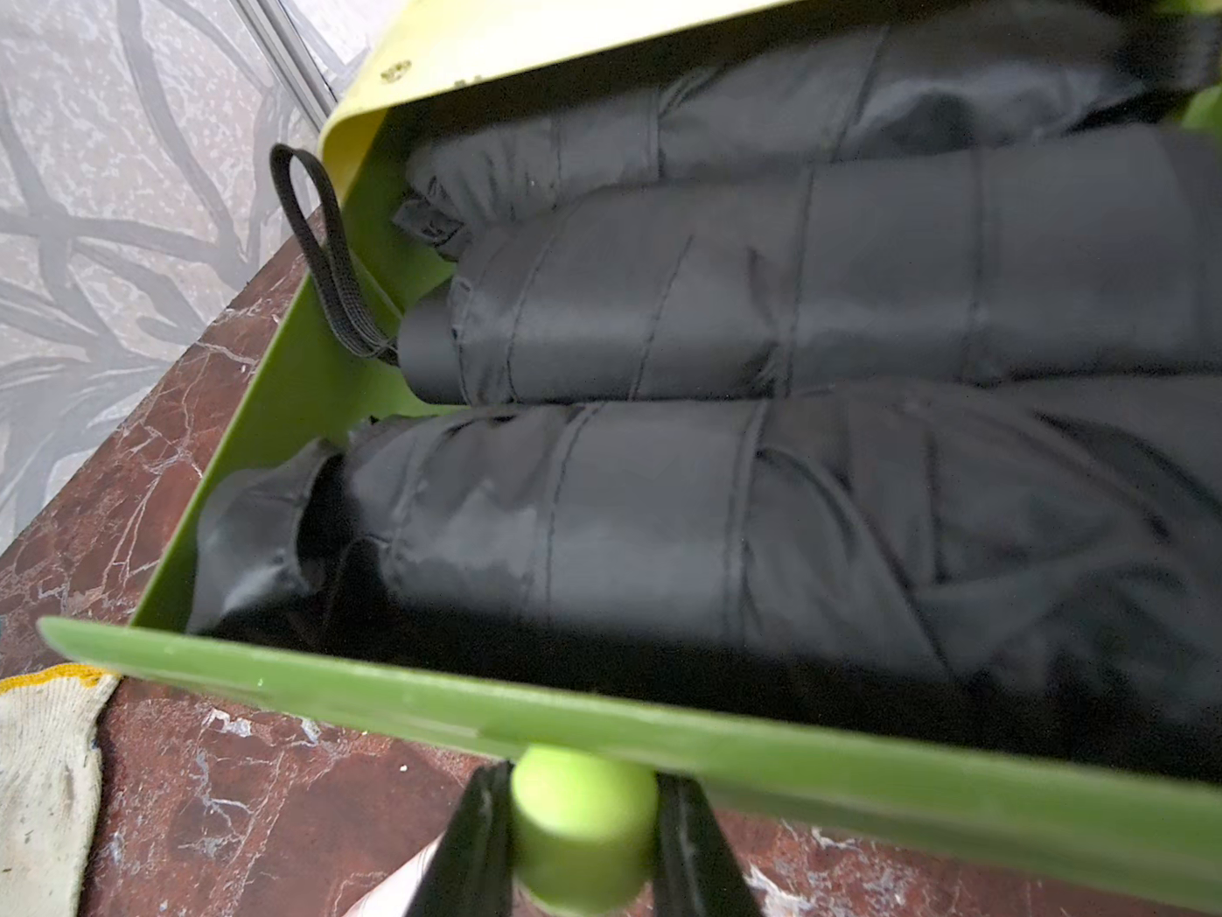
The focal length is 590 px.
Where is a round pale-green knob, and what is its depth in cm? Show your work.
Position in the image: (583, 843)
Edge pixels: (513, 830), (652, 843)
Span in pixels = √((652 − 513)² + (843 − 830)²) = 140 px
Real span ≈ 1.8 cm
Distance = focal length × real span / span in pixels = 590 × 1.8 / 140 = 7.6 cm
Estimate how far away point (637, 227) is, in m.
0.119
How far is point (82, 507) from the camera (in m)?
0.484
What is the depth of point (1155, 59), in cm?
10.2
